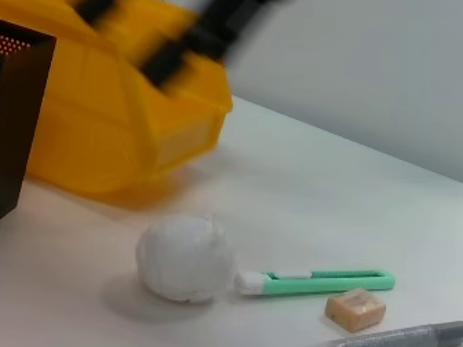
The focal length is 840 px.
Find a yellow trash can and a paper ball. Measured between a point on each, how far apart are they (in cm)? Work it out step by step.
Yellow trash can: pixel (109, 135), depth ≈ 53.4 cm
Paper ball: pixel (183, 252), depth ≈ 44.0 cm
Offset across the image ≈ 8.1 cm
Depth offset = 53.4 − 44.0 = 9.4 cm
Straight-line distance = √(offset across the image² + depth offset²) = √(8.1² + 9.4²) = 12.4 cm
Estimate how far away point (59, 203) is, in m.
0.537
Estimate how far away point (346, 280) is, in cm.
52.8
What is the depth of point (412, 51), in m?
0.907
